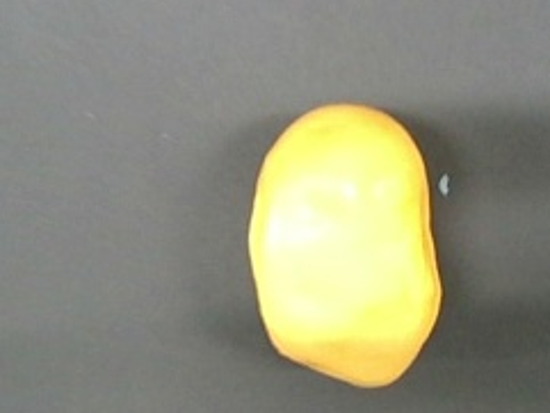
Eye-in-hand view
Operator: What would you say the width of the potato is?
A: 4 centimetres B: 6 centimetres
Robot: B
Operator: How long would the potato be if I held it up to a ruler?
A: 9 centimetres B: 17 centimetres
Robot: A
